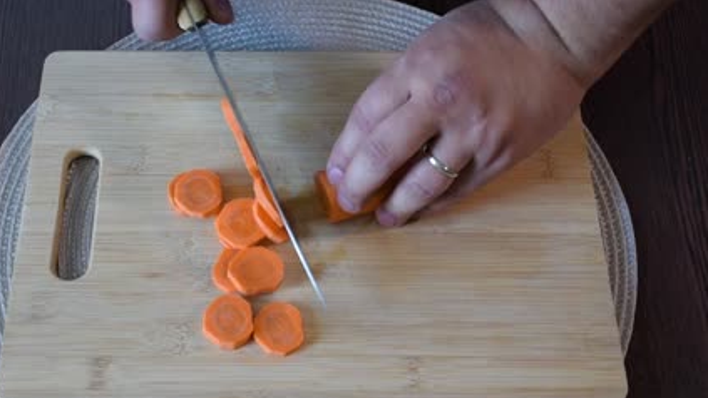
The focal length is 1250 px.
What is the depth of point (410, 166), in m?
0.662
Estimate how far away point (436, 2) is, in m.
0.829
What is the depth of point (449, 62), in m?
0.642
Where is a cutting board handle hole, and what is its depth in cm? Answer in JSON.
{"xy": [76, 216], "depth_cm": 71.8}
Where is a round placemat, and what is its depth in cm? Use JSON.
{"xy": [253, 35], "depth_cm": 78.0}
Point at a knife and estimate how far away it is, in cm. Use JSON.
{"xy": [198, 20], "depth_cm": 68.7}
